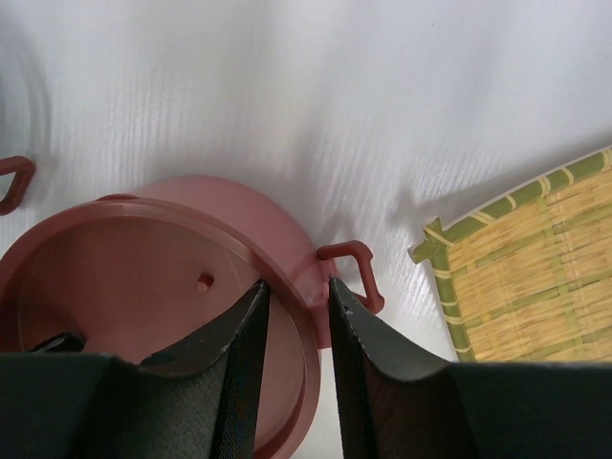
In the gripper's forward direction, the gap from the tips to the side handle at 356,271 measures 0.038 meters.
